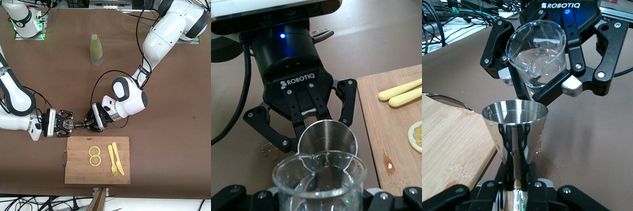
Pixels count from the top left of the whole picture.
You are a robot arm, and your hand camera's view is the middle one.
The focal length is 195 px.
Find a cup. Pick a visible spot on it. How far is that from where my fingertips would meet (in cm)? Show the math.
Where the fingertips would meet: at (329, 177), depth ≈ 16.4 cm
Cup: at (318, 186), depth ≈ 14.1 cm
Forward = object depth - fingertip depth = 14.1 - 16.4 = -2.3 cm
Right of the fingertips ≈ -0.7 cm
Down from the fingertips ≈ -0.2 cm
Total distance = √(forward² + right² + down²) = √((-2.3)² + (-0.7)² + (-0.2)²) = 2.4 cm
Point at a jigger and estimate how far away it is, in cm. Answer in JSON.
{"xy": [327, 138], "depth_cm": 19.3}
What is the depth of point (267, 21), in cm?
17.2
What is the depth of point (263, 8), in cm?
15.5
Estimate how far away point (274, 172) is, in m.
0.120
